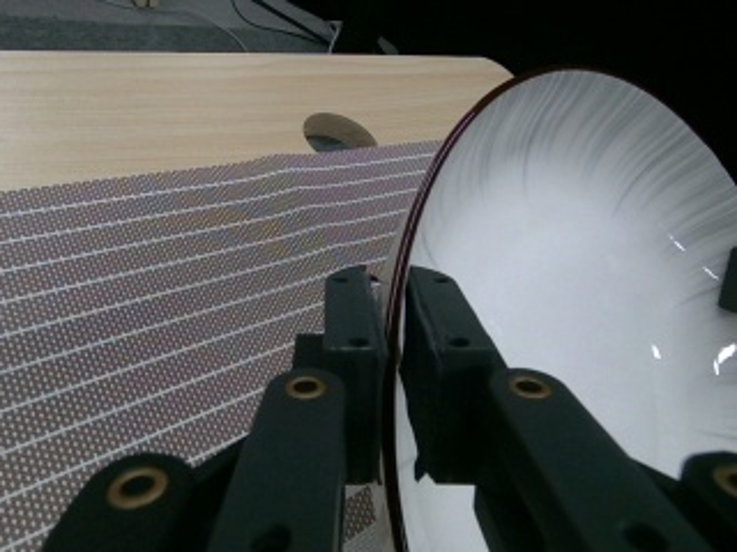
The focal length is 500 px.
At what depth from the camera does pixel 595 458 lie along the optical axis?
0.186 ft

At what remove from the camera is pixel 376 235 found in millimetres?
269

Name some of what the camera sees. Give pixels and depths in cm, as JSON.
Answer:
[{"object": "mat", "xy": [90, 300], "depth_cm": 18.1}, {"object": "plate", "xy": [597, 300], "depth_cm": 17.8}]

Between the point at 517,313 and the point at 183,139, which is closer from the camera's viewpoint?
the point at 517,313

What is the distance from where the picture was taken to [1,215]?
0.186 meters

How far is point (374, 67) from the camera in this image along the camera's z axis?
1.248ft

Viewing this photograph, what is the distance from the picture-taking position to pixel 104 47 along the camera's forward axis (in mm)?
1205

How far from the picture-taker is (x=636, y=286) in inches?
7.27

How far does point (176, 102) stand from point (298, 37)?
1501 mm

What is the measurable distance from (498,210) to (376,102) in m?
0.232

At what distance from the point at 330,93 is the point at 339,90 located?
0.033 feet

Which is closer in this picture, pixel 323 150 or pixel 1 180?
pixel 1 180

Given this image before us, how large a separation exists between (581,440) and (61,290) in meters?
0.183

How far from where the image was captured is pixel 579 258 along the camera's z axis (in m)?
0.175

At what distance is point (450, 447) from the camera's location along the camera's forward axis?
2.88 inches

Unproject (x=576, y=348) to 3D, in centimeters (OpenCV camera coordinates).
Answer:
(7.0, 2.4, 17.1)

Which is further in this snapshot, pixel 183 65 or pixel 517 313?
pixel 183 65

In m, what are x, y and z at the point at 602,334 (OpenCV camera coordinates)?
(0.081, 0.020, 0.177)
